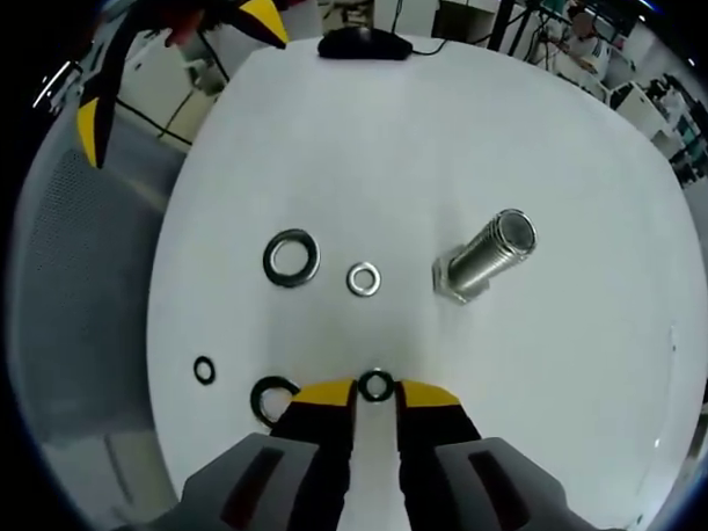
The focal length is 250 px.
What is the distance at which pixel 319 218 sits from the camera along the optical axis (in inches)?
5.85

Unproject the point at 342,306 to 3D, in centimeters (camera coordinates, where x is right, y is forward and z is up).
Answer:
(-0.6, 13.2, -2.2)

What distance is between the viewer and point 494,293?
12.8cm

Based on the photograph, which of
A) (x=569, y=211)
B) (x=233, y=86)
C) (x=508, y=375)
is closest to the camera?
(x=508, y=375)

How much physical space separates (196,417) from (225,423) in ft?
0.083

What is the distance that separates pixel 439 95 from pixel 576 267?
19.3 centimetres

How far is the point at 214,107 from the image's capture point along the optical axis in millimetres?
203

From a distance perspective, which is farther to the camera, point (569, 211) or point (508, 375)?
point (569, 211)

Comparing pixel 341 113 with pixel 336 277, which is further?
pixel 341 113

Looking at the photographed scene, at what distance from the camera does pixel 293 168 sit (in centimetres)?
16.2

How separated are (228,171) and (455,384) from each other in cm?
21.6

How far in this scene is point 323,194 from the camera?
154mm

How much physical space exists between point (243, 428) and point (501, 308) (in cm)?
17.1

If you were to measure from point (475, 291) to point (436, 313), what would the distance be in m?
0.025

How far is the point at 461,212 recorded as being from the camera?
0.145m

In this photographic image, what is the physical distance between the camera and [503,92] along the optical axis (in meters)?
0.189

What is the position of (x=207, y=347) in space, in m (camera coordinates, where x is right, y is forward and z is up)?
(-0.093, 0.129, -0.050)

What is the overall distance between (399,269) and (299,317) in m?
0.062

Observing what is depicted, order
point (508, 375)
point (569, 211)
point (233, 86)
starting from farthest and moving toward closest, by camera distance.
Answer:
point (233, 86) → point (569, 211) → point (508, 375)

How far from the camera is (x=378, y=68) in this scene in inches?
7.91

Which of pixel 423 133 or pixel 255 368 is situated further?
pixel 423 133

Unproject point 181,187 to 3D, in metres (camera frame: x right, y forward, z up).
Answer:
(-0.152, 0.169, 0.070)

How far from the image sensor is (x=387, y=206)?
5.84 inches
